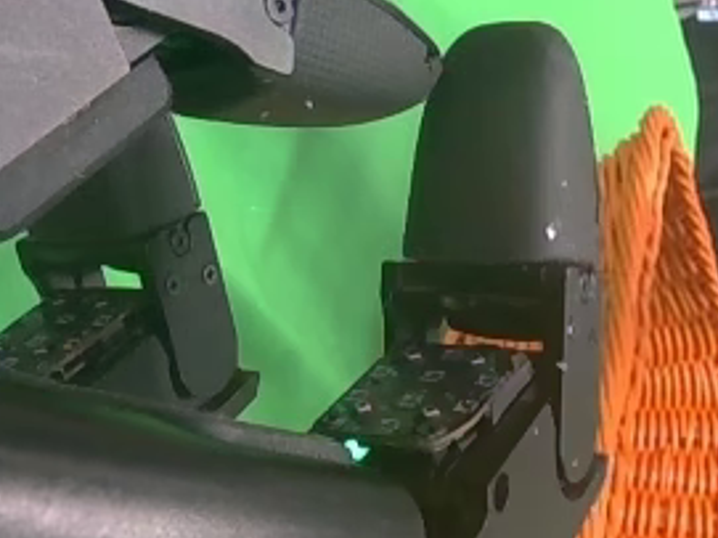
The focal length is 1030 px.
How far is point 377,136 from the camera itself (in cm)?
36.4

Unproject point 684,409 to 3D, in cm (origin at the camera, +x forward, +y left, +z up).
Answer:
(48.8, -15.8, -6.8)

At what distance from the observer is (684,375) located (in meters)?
0.492

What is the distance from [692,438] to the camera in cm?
48.3

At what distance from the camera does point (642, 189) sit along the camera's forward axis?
36.4 centimetres

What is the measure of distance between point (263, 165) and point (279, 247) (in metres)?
0.024

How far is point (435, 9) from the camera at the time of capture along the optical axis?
1.360 feet

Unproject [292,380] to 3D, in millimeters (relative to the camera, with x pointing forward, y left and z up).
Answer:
(307, 19, -33)

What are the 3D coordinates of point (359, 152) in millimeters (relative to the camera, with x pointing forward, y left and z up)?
(352, -1, 40)

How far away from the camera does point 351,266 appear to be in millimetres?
340

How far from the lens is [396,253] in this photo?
36.8cm

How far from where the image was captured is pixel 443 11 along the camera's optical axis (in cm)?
42.2

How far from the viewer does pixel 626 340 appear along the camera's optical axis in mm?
319
